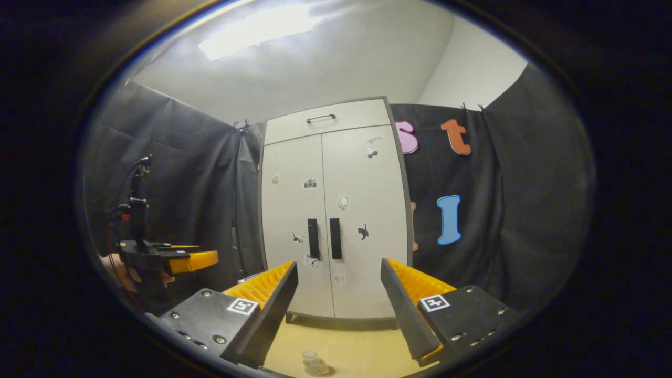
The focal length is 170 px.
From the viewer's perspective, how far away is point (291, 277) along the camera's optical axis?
0.415 feet

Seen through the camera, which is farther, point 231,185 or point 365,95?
point 365,95

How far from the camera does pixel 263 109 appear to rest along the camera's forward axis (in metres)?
2.218

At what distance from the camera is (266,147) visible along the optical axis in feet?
2.077

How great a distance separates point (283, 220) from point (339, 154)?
330mm

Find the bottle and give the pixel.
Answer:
(313, 360)

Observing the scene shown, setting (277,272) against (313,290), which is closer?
(277,272)

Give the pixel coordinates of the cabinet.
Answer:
(336, 210)

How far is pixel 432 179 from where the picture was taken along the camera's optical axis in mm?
840

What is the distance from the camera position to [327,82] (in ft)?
6.113

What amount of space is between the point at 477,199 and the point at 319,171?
0.944 metres

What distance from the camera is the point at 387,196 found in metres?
0.513

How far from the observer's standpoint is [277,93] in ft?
6.325

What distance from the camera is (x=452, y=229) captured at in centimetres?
78.8

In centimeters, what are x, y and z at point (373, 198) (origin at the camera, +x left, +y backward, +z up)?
(-11.7, -52.2, -2.0)

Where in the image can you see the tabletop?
(357, 352)

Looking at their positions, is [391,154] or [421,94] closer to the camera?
[391,154]

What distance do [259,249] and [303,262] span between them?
60.3 centimetres

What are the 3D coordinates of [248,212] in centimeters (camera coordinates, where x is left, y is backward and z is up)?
(58.1, -99.6, -14.7)

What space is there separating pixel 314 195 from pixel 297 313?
56.4 cm
